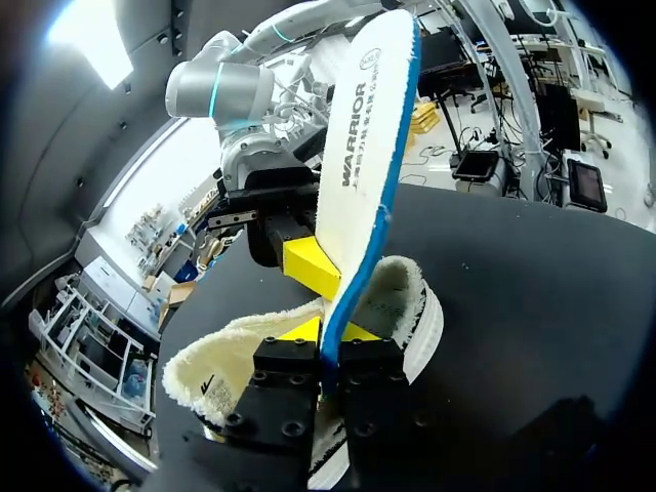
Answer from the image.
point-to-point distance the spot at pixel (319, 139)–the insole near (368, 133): 137.3 centimeters.
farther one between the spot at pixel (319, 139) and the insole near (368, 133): The spot at pixel (319, 139).
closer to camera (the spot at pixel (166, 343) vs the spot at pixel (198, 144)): The spot at pixel (166, 343).
